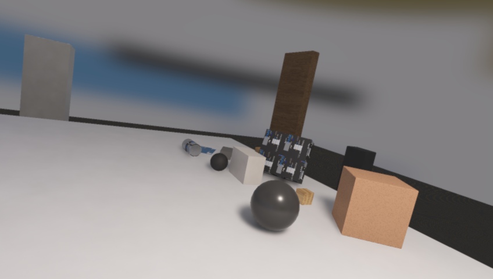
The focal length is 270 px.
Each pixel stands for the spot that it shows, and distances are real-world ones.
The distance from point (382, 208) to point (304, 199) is 0.135 m.
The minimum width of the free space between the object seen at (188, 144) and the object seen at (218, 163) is 0.090 m.
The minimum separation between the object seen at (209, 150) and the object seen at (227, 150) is 0.022 m.
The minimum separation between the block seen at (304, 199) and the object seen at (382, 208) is 0.040 m.
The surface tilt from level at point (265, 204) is 76°.
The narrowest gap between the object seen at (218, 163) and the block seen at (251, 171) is 0.007 m.
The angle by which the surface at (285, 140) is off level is 71°.
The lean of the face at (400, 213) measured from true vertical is 0°.
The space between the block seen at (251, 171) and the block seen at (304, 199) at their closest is 0.079 m.
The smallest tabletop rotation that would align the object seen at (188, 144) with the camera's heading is 32°.
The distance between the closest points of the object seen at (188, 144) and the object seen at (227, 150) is 0.052 m.
